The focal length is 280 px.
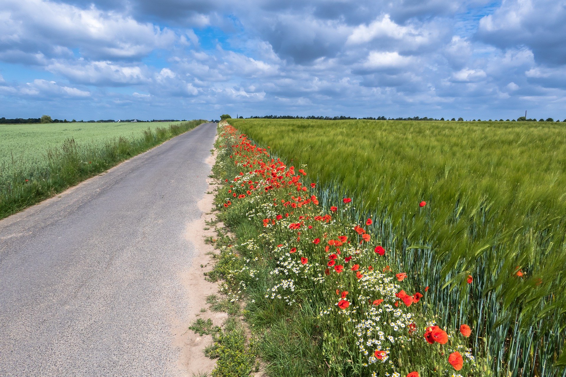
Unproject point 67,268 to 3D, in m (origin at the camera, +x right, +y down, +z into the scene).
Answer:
(-3.34, 1.24, 4.28)

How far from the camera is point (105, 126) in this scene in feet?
163

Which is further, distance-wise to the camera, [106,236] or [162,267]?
[106,236]

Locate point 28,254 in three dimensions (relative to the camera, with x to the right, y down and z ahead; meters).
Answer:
(-4.37, 1.13, 4.74)

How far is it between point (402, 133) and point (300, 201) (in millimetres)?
11257

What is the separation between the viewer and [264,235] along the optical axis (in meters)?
4.56

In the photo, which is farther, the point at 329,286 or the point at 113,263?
the point at 113,263

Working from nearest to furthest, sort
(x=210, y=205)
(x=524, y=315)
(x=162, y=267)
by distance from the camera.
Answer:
(x=524, y=315), (x=162, y=267), (x=210, y=205)

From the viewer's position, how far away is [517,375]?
185 centimetres

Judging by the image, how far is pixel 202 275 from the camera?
13.7 ft

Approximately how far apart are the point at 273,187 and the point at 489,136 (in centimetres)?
1056

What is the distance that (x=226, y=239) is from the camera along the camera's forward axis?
5195 millimetres

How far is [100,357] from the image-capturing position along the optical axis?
8.87 feet

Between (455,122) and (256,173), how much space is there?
3907 centimetres

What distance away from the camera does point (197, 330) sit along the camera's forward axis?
3051 mm

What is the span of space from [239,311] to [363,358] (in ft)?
5.56

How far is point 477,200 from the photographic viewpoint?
2910mm

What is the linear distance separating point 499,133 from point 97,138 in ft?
84.3

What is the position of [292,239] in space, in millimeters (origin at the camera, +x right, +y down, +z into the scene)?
(134, 714, 3855)

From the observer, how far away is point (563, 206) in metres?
2.62

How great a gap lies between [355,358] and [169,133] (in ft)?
108

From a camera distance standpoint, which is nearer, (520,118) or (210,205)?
(210,205)

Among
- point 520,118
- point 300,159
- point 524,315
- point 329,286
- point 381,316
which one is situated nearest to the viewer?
point 524,315
